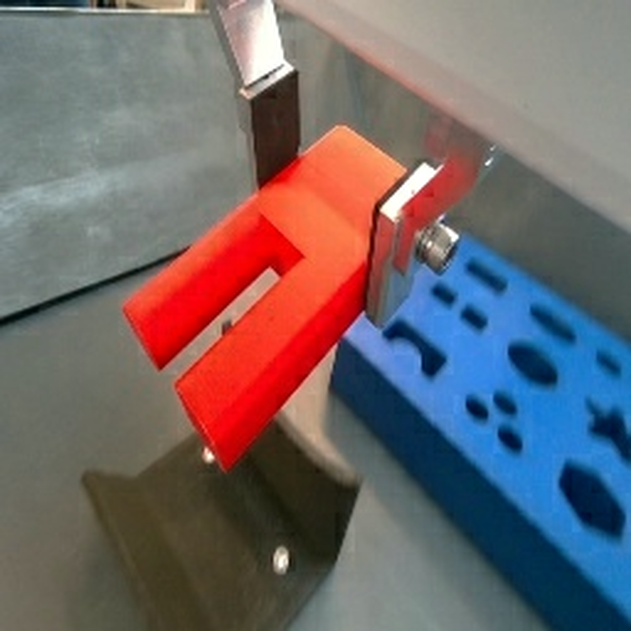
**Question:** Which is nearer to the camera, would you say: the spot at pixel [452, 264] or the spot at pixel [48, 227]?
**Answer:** The spot at pixel [48, 227].

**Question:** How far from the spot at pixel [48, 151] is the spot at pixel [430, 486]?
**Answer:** 40 cm.

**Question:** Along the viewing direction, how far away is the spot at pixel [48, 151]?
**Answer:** 36 cm.

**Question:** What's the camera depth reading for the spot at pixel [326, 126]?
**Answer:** 58 cm.

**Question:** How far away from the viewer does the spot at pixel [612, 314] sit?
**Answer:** 46 cm.

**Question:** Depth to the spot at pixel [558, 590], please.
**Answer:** 24 cm.

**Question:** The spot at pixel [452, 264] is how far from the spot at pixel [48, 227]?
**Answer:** 39 cm.

